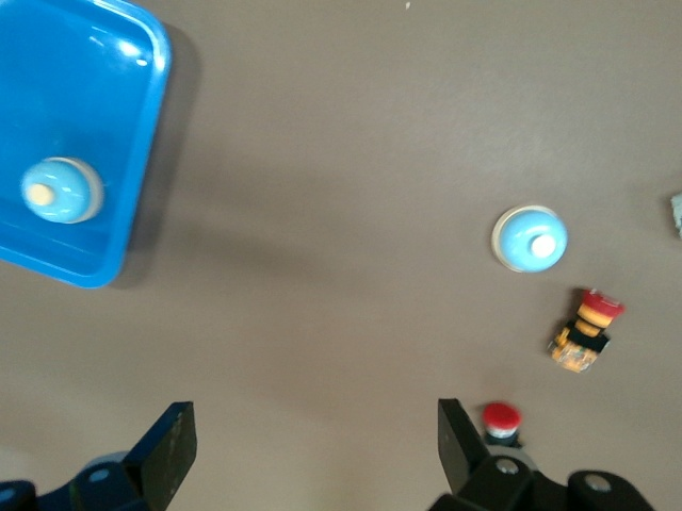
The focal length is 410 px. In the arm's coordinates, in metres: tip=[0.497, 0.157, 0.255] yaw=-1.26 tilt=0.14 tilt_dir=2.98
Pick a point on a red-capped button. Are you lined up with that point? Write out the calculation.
Red-capped button: at (500, 421)
Spot straight below the gripper: (346, 255)
Offset right in the image ~ 0.160 m
Offset up in the image ~ -0.171 m
Image right, in the arm's axes = (cos(yaw), sin(yaw)) = (cos(-1.26), sin(-1.26)) = (0.306, -0.952)
Image up, in the arm's axes = (-sin(yaw), cos(yaw)) = (0.952, 0.306)
Move = offset right * image right + offset up * image up = 0.160 * (0.306, -0.952) + (-0.171) * (0.952, 0.306) = (-0.114, -0.205) m
Target = tip + move = (0.497, 0.157) + (-0.114, -0.205) = (0.383, -0.048) m
Length of the move = sqrt((-0.114)**2 + (-0.205)**2) = 0.235 m
Lined up (within 0.02 m)? 0.235 >= 0.02, so no
